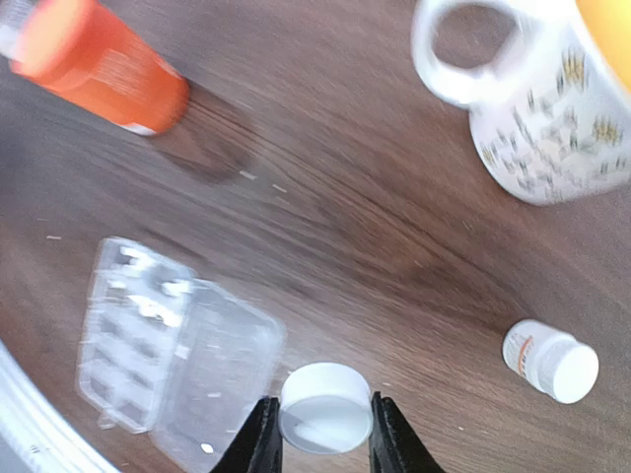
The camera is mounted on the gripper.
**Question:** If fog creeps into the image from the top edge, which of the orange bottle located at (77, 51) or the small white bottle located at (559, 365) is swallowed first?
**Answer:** The orange bottle

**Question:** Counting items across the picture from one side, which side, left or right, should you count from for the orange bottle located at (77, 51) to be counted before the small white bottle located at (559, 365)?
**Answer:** Left

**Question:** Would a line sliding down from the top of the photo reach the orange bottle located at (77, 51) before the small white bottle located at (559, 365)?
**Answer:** Yes

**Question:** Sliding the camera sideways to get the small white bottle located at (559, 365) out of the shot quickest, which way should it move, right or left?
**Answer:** Left

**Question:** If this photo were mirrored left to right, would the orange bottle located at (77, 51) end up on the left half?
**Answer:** No

